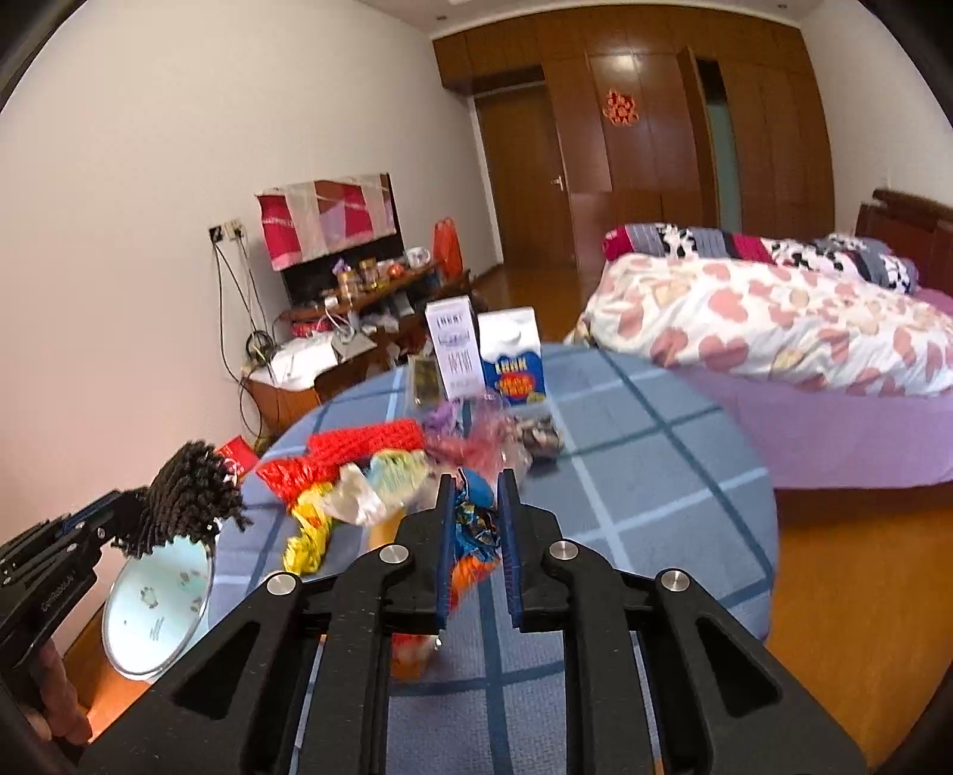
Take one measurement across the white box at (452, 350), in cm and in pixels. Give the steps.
True size ≈ 5.6 cm
Edges: (435, 355), (478, 344)
Size in pixels = √((478 − 435)² + (355 − 344)²) = 44 px
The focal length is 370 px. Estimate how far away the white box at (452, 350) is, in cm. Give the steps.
Distance from the camera = focal length × true size / size in pixels = 370 × 5.6 / 44 = 47.1 cm
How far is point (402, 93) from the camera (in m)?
2.173
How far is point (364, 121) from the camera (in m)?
1.890
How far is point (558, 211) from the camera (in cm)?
343.8
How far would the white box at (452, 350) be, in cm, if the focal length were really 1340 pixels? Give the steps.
Distance from the camera = focal length × true size / size in pixels = 1340 × 5.6 / 44 = 170.5 cm
